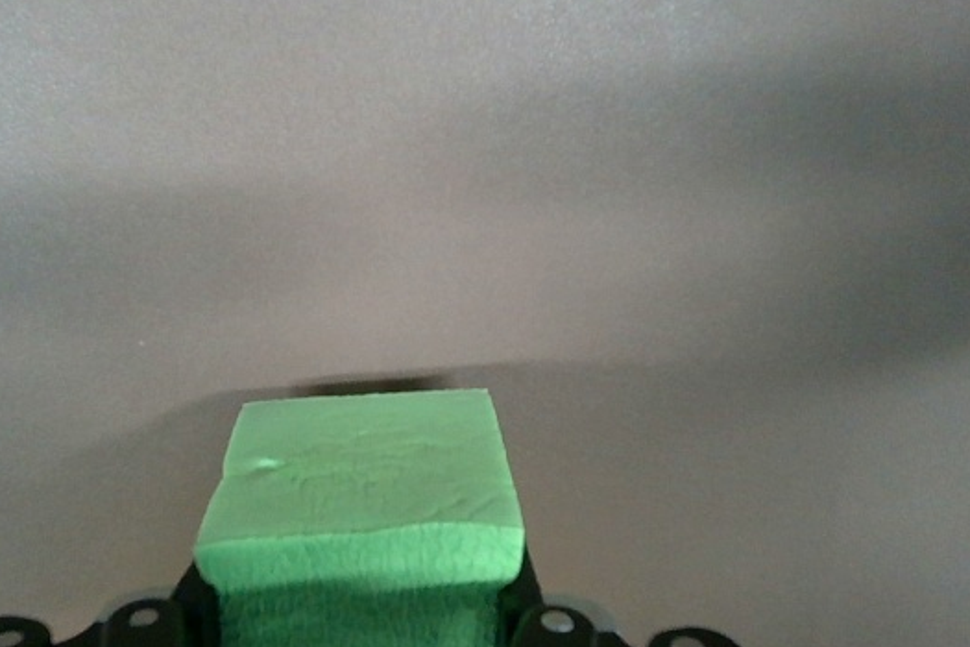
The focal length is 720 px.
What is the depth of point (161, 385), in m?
0.19
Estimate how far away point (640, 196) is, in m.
0.19
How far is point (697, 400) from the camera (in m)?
0.21
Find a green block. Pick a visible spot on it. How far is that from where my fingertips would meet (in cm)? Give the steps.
Where the fingertips would meet: at (369, 578), depth ~ 16.4 cm
Green block: at (361, 544), depth ~ 13.0 cm
Forward = object depth - fingertip depth = 13.0 - 16.4 = -3.4 cm
Right of the fingertips ~ 0.1 cm
Down from the fingertips ~ -1.9 cm
Total distance = sqrt(forward**2 + right**2 + down**2) = sqrt((-3.4)**2 + 0.1**2 + (-1.9)**2) = 3.9 cm
